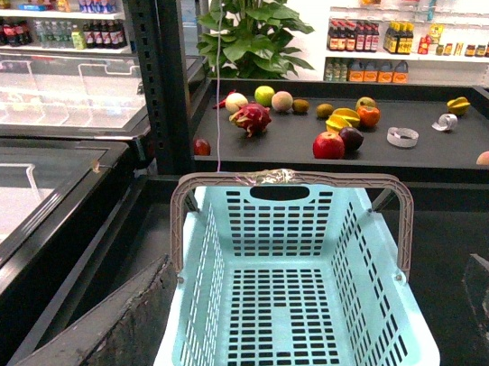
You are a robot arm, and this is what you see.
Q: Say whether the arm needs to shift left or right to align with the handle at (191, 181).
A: left
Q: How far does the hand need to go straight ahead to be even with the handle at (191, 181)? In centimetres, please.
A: 30.3
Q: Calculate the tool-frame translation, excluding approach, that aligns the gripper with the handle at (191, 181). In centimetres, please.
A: left 11.5 / down 13.1
